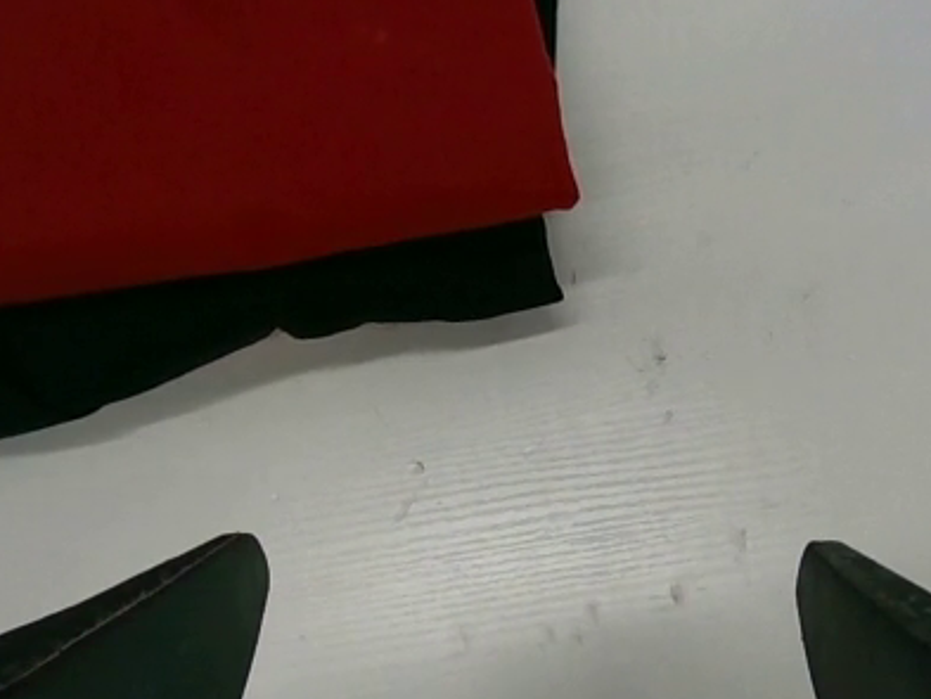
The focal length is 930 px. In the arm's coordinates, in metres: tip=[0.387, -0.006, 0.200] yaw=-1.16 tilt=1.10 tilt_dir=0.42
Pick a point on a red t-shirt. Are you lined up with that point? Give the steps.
Red t-shirt: at (103, 79)
Spot straight below the gripper: (560, 610)
Error right in the image ≈ -0.135 m
Error up in the image ≈ 0.151 m
Image right, in the arm's axes = (cos(yaw), sin(yaw)) = (cos(-1.16), sin(-1.16)) = (0.399, -0.917)
Image up, in the arm's axes = (-sin(yaw), cos(yaw)) = (0.917, 0.399)
Move = error right * image right + error up * image up = -0.135 * (0.399, -0.917) + 0.151 * (0.917, 0.399) = (0.085, 0.184) m
New position = tip + move = (0.387, -0.006) + (0.085, 0.184) = (0.472, 0.178) m
Length of the move = sqrt(0.085^2 + 0.184^2) = 0.203 m
Lined up (within 0.02 m)? 0.203 >= 0.02, so no
